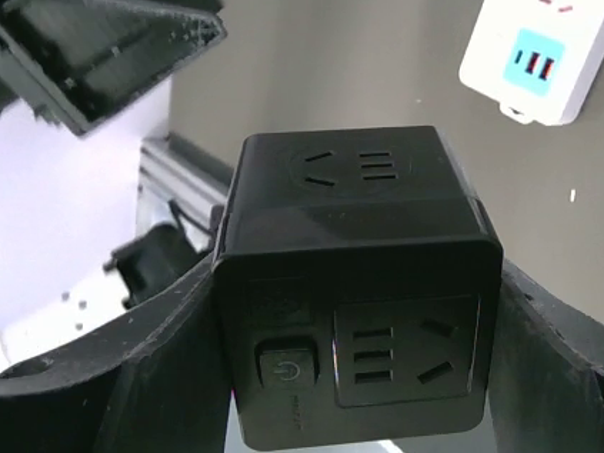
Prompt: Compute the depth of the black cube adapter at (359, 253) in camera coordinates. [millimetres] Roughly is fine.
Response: 108

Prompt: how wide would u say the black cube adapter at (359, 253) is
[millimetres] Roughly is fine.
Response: 57

